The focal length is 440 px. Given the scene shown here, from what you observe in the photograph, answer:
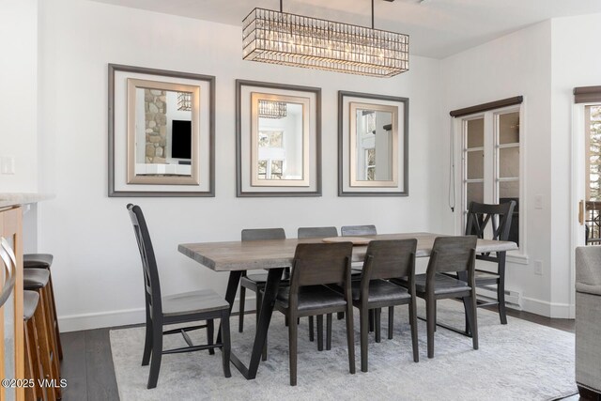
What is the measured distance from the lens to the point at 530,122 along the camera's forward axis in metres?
4.28

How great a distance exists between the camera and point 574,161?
401 cm

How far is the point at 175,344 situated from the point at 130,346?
32 centimetres

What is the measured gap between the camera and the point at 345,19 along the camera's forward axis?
408 centimetres

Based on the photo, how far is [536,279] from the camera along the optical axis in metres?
4.19

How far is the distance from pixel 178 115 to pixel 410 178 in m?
2.69

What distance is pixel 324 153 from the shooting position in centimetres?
461

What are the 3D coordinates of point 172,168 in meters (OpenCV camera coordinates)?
(-1.14, -0.28, 3.94)

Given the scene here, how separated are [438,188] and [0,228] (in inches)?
192

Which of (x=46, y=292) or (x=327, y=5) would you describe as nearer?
(x=46, y=292)

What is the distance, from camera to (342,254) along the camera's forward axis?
2.60 meters

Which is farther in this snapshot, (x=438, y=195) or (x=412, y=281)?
(x=438, y=195)

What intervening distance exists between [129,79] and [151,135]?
502mm

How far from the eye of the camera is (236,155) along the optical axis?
419cm

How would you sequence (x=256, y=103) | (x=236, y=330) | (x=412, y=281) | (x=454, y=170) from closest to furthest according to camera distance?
1. (x=412, y=281)
2. (x=236, y=330)
3. (x=256, y=103)
4. (x=454, y=170)

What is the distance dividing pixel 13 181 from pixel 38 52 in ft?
3.17

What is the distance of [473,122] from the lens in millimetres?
5039

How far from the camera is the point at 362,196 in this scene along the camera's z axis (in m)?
4.82

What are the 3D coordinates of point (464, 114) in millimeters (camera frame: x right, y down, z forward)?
(1837, -969, 4969)

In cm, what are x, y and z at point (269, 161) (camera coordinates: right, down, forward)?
(-31, -39, 436)

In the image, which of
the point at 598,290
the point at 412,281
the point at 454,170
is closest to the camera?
the point at 598,290

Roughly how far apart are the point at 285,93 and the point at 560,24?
8.52 feet
